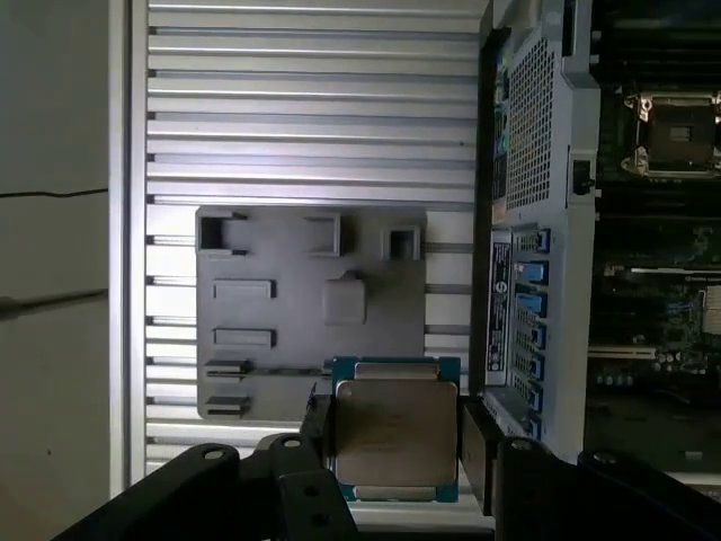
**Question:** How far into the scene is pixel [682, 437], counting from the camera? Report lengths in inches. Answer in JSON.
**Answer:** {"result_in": 12.4}

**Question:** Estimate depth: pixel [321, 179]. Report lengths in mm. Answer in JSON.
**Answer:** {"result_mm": 425}

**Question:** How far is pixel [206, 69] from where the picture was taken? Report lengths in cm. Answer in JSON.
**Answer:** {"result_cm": 42.2}

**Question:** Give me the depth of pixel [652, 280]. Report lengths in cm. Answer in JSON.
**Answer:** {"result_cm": 33.8}

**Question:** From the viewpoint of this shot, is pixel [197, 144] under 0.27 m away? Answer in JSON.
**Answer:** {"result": false}

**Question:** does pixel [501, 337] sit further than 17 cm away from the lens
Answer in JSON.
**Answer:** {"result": true}

